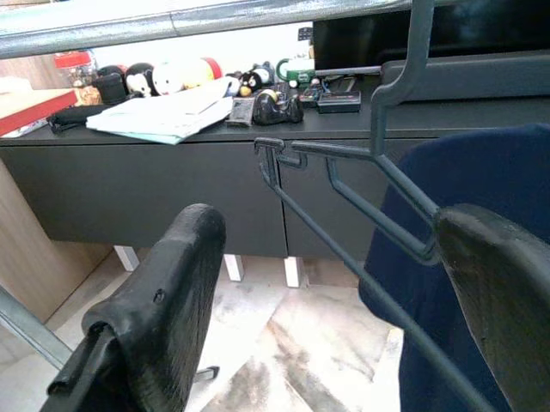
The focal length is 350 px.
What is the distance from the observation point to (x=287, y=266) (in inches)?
42.65

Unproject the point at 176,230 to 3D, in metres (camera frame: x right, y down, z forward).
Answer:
(-0.023, 0.006, 0.079)

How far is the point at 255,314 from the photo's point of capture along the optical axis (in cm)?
106.0

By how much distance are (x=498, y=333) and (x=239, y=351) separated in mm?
973

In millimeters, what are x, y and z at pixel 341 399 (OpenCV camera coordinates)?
(155, 467, 815)

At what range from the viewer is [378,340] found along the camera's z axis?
0.941m

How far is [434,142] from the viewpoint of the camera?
26.2 cm

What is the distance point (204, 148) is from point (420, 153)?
23.44 inches

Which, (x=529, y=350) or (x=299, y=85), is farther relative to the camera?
(x=299, y=85)

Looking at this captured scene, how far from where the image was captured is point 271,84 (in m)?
1.045

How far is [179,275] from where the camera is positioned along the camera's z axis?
0.065 m

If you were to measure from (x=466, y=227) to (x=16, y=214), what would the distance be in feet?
4.002

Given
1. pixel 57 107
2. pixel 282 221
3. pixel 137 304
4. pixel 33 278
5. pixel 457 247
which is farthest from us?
pixel 33 278

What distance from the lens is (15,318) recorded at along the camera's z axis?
391 mm

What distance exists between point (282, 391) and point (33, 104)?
79.0 centimetres

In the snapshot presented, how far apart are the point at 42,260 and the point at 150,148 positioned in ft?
2.005

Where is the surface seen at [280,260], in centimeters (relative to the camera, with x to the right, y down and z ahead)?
(1.5, 20.7, 123.8)

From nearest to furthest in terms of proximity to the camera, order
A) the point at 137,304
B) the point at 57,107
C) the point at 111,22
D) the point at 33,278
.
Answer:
1. the point at 137,304
2. the point at 111,22
3. the point at 57,107
4. the point at 33,278

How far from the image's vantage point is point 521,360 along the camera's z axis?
0.228 ft

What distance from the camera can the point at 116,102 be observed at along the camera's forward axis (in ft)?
3.449

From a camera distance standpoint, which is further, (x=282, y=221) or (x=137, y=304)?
(x=282, y=221)

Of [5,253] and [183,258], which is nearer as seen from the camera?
[183,258]

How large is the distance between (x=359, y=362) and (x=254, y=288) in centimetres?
40.7
